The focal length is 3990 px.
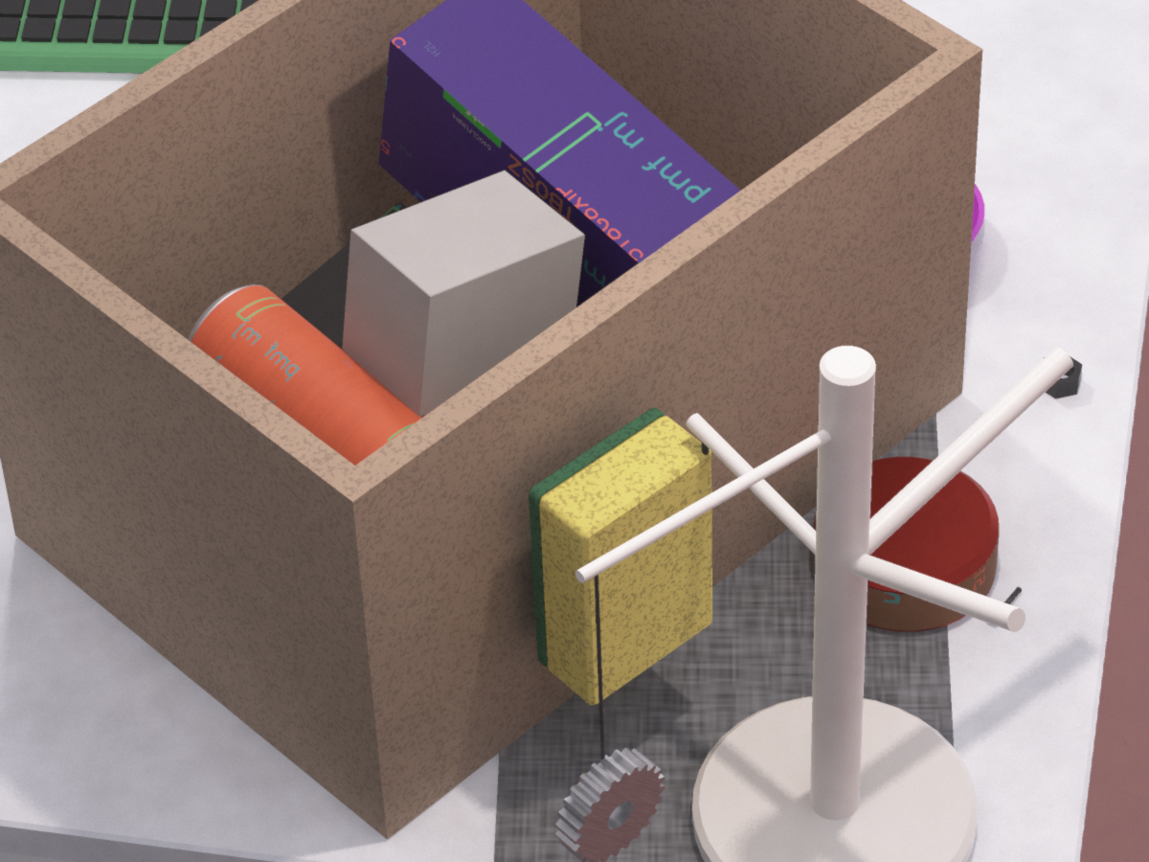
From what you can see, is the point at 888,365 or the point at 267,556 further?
the point at 888,365

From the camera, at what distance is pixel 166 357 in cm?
165.8

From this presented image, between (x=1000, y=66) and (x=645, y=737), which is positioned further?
(x=1000, y=66)

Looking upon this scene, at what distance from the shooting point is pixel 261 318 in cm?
175.0

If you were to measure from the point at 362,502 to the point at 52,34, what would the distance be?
0.60m

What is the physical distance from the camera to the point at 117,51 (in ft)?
6.92

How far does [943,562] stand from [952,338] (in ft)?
0.44

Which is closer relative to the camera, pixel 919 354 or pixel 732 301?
pixel 732 301

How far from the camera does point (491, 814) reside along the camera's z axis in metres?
1.77

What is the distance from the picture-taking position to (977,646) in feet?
5.99

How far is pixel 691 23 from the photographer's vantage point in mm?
1910

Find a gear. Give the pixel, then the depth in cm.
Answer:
(610,805), 159.2 cm

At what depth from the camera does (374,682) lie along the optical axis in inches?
66.22

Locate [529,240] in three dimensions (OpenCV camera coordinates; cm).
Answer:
(-1.9, -8.2, 172.2)

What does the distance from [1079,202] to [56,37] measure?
545 millimetres

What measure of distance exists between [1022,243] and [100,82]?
496 mm

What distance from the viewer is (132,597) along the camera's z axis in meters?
1.82

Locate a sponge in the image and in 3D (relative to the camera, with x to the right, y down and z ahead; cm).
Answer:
(638,587), at (2.7, 6.7, 169.9)

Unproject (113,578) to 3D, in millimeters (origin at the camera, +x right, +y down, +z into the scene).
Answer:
(-211, 67, 1828)
